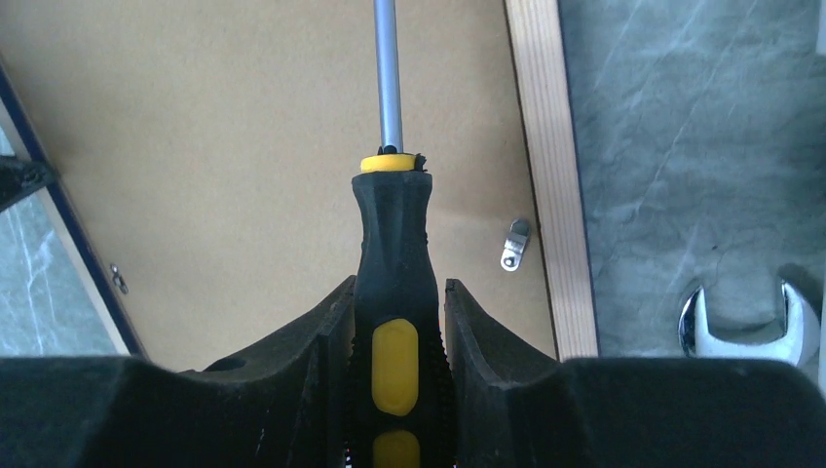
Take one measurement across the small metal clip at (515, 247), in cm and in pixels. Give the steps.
Physical size ≈ 2.4 cm
Endpoints: (509, 270), (523, 219)
Size in pixels = √((523 − 509)² + (270 − 219)²) = 53 px
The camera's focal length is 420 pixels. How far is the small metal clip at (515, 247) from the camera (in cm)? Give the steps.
Depth = focal length × physical size ÷ size in pixels = 420 × 2.4 ÷ 53 = 19.0 cm
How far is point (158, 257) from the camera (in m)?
0.269
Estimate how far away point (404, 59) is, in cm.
16.9
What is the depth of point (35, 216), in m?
0.327
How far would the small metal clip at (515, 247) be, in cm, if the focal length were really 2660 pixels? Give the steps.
Depth = focal length × physical size ÷ size in pixels = 2660 × 2.4 ÷ 53 = 120.5 cm
